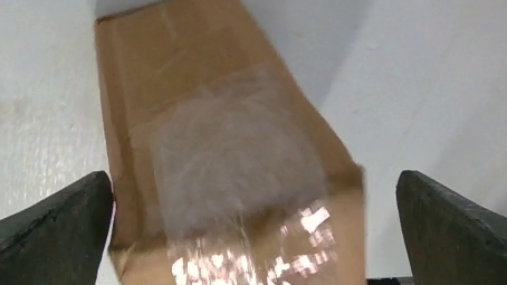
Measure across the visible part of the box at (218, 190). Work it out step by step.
True span ≈ 7.6 cm
Opposite edges: (116, 197), (362, 181)
Span in the image = sqrt((362 - 116)^2 + (197 - 181)^2) = 247 px
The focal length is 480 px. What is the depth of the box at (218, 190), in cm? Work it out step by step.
Distance = focal length * true span / span in the image = 480 * 7.6 / 247 = 14.8 cm
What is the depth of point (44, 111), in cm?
28.2
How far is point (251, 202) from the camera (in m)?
0.14
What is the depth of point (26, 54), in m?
0.26
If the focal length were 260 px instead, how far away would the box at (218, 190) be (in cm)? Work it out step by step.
Distance = focal length * true span / span in the image = 260 * 7.6 / 247 = 8.0 cm
